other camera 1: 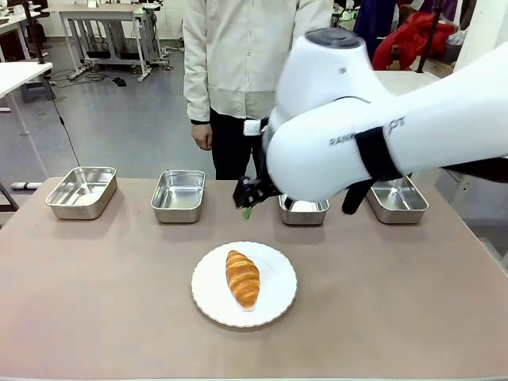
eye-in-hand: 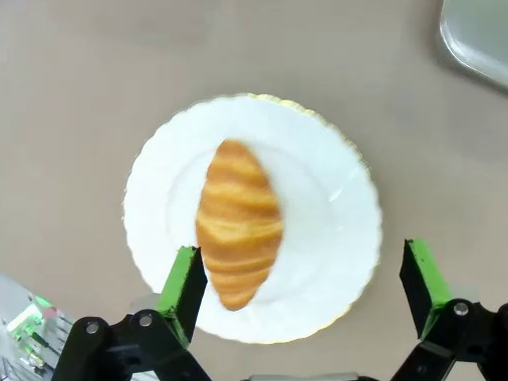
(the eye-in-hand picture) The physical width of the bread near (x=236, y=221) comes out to 69 mm.
